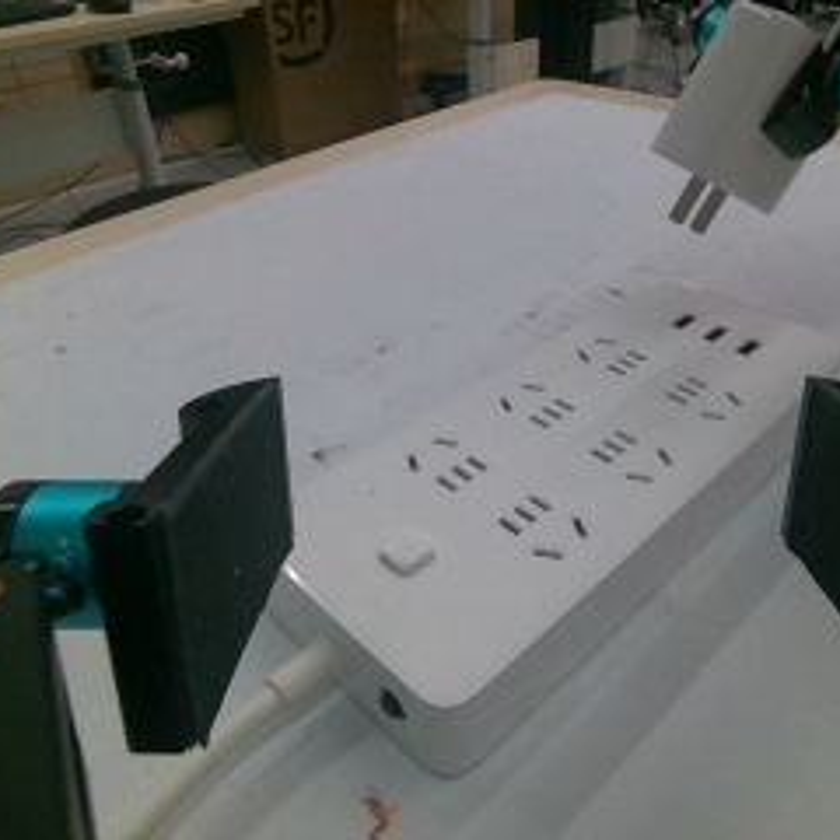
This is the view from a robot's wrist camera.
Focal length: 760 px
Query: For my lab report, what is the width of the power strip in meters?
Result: 0.088
